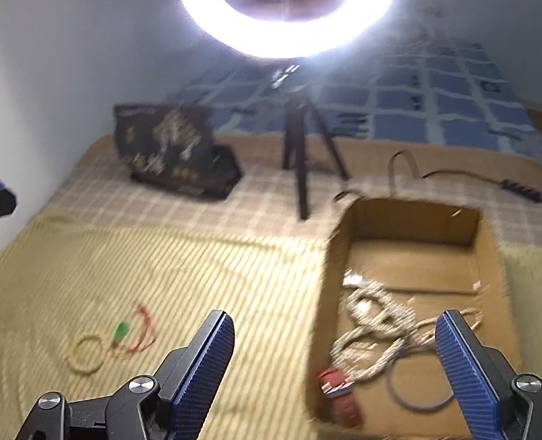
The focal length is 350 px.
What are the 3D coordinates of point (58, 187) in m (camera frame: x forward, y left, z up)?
(0.660, 0.477, 0.070)

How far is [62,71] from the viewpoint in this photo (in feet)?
1.975

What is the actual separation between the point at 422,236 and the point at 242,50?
323 mm

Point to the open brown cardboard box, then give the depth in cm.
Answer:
(415, 233), 39.4 cm

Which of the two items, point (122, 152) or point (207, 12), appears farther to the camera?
point (122, 152)

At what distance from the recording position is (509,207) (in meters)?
0.422

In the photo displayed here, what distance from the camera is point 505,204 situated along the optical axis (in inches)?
16.82

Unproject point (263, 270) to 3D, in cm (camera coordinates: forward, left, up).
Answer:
(41.5, 1.0, -6.0)

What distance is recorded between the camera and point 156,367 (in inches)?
13.32

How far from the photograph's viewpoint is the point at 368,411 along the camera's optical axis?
10.45 inches

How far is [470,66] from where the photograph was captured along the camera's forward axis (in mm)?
936

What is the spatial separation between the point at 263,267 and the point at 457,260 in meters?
0.234

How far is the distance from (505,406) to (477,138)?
0.676m

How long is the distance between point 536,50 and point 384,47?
2.865 ft

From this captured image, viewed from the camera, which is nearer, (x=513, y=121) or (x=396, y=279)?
(x=396, y=279)

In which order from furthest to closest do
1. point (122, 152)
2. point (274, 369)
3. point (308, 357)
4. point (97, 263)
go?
point (122, 152) → point (97, 263) → point (274, 369) → point (308, 357)

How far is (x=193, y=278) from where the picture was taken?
1.389 ft

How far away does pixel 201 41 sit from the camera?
1070 millimetres
